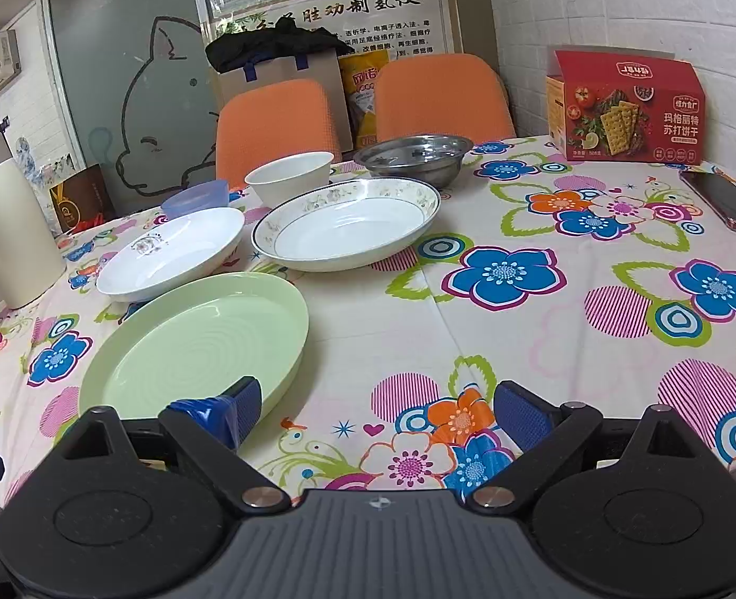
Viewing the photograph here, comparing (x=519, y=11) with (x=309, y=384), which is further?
(x=519, y=11)

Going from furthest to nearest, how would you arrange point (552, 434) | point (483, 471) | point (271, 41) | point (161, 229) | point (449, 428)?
point (271, 41) → point (161, 229) → point (449, 428) → point (483, 471) → point (552, 434)

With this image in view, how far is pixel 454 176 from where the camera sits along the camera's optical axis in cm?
43.2

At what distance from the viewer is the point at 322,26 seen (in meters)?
1.172

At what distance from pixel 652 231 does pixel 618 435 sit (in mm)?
300

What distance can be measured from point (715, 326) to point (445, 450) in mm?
196

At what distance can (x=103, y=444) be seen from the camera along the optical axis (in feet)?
0.238

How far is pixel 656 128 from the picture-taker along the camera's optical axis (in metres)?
0.386

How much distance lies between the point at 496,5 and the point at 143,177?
1.626m

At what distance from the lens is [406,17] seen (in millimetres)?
1147

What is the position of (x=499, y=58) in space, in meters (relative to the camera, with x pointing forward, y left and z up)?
(1.204, -0.482, 0.890)

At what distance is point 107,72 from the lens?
1231 millimetres

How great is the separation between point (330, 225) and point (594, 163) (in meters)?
0.354

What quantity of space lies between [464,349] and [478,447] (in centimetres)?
6.7

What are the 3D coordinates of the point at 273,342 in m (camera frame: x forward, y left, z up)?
(0.261, 0.064, -0.029)

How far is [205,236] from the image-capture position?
16.68 inches

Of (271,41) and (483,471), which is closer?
(483,471)

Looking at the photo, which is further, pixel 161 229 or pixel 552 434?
pixel 161 229

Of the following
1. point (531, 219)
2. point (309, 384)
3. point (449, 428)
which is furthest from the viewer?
point (531, 219)

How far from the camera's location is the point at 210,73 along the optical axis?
128.3cm

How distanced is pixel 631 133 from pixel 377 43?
111.9cm

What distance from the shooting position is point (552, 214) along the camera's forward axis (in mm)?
340

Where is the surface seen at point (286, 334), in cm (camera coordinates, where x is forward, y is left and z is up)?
(26.5, 5.6, -2.4)
